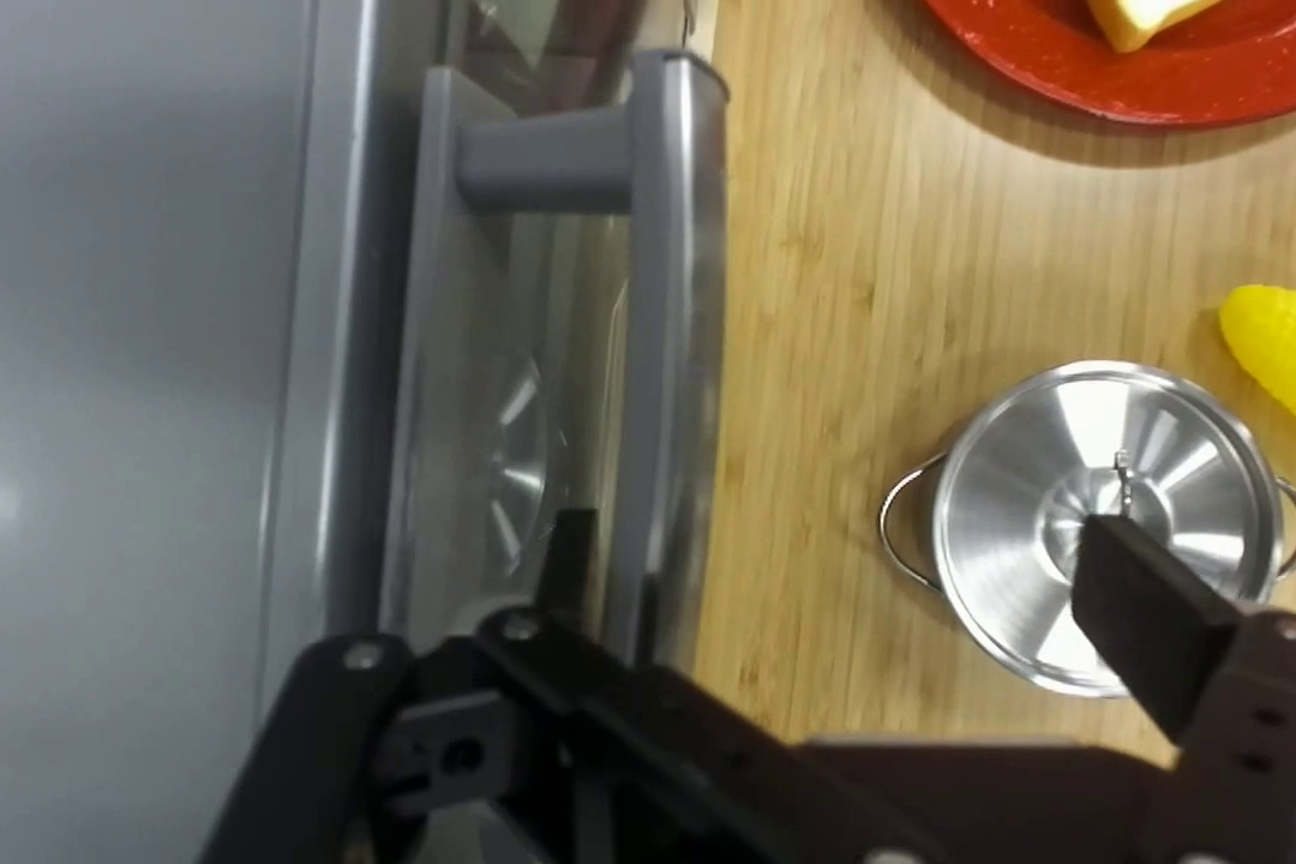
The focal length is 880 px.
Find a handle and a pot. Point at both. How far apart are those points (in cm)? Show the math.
Handle: pixel (670, 361), depth ≈ 13.0 cm
Pot: pixel (1024, 529), depth ≈ 31.8 cm
Gap across the image ≈ 13.3 cm
Depth gap = 31.8 - 13.0 = 18.8 cm
Total distance = √(gap across the image² + depth gap²) = √(13.3² + 18.8²) = 23.0 cm
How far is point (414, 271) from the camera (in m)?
0.162
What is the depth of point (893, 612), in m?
0.385
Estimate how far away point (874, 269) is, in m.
0.387
